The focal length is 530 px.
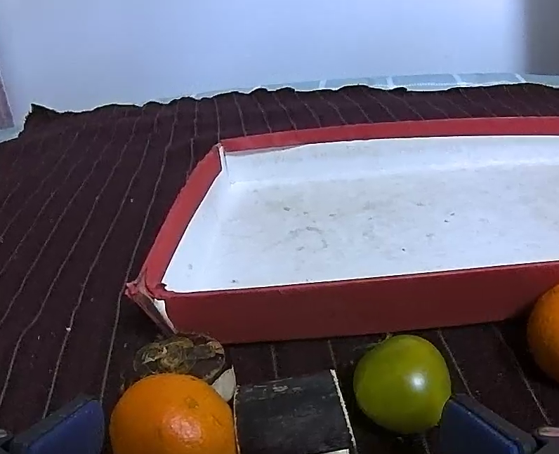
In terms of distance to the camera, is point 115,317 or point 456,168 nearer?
point 115,317

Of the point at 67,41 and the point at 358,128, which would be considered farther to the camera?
the point at 67,41

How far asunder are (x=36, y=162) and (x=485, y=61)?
2.437ft

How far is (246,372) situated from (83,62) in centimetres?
100.9

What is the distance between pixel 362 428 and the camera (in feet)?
0.563

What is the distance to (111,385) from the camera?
0.678ft

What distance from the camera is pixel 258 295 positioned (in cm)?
20.0

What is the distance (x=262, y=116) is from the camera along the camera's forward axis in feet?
1.805

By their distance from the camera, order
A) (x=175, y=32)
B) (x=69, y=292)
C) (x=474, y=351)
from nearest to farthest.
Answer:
(x=474, y=351) → (x=69, y=292) → (x=175, y=32)

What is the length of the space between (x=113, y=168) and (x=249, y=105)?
0.194m

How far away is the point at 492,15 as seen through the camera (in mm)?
811

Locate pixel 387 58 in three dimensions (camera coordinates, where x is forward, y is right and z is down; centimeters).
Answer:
(89.8, 19.2, -30.5)

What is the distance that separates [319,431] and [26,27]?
1.164 metres

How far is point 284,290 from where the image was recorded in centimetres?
19.9

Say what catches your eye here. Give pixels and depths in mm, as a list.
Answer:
- dark block [293,425]: 147 mm
- green fruit [402,383]: 160 mm
- white floor [431,210]: 308 mm

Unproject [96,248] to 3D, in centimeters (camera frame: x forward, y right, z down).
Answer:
(32.1, -11.7, 1.3)

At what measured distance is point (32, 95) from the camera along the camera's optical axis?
43.11 inches

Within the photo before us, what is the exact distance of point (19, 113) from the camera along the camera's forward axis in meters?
1.123
